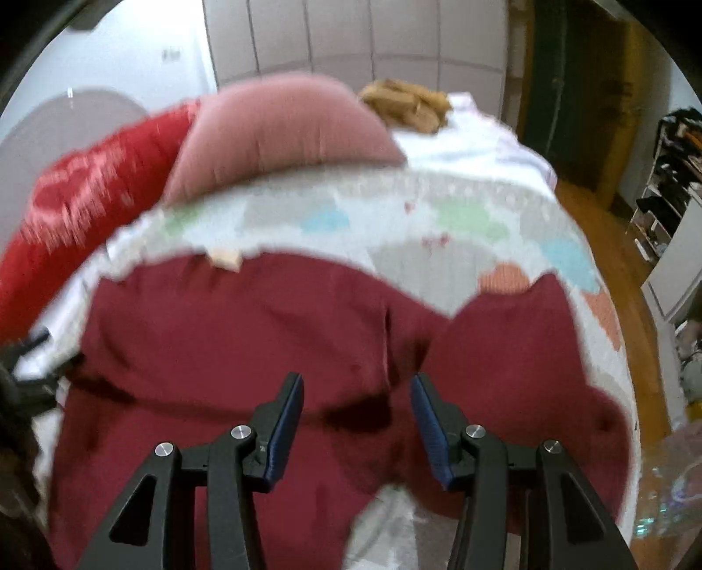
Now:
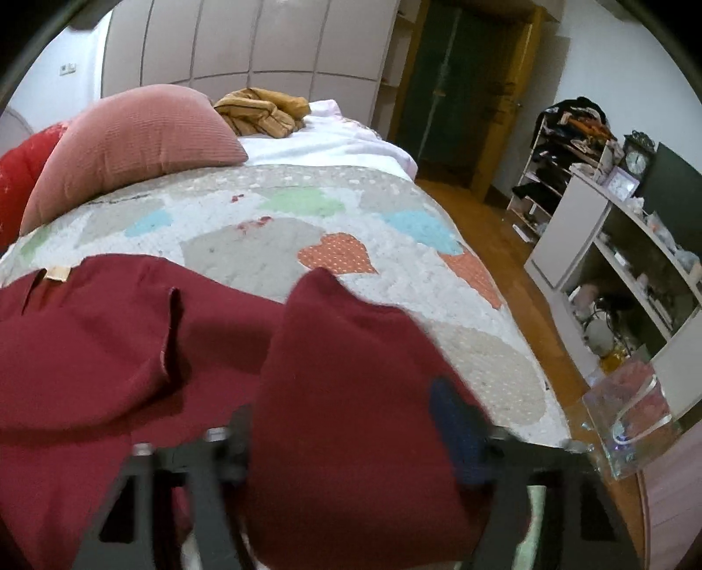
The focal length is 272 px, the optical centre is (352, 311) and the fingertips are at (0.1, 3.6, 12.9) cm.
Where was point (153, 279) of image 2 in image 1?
[353, 288]
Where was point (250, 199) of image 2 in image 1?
[422, 209]
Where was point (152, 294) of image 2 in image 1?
[358, 304]
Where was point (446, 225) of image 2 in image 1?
[586, 257]
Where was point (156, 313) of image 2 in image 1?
[365, 323]
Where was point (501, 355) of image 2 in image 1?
[612, 394]
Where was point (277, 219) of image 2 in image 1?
[456, 238]
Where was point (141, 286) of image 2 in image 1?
[341, 293]
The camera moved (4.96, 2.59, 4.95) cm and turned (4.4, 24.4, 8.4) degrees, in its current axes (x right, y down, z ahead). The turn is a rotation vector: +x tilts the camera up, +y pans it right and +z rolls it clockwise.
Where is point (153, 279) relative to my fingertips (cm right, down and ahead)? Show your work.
Match in image 1: (353, 288)
Lens distortion: too large to triangulate
Estimated depth ≈ 15.4 cm
Right of the camera ≈ -14.2 cm
Down from the camera ≈ -2.3 cm
From the fingertips = (right, down, depth) − fingertips = (-14.2, -2.3, 15.4) − (0.1, 3.6, 12.9) = (-14.3, -5.9, 2.5) cm
Would closing now pinch that exact spot? no
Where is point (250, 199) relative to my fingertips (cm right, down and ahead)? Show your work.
Match in image 1: (422, 209)
Lens distortion: too large to triangulate
Estimated depth ≈ 27.7 cm
Right of the camera ≈ -11.7 cm
Down from the camera ≈ -12.9 cm
From the fingertips = (right, down, depth) − fingertips = (-11.7, -12.9, 27.7) − (0.1, 3.6, 12.9) = (-11.8, -16.5, 14.8) cm
Would closing now pinch that exact spot? no
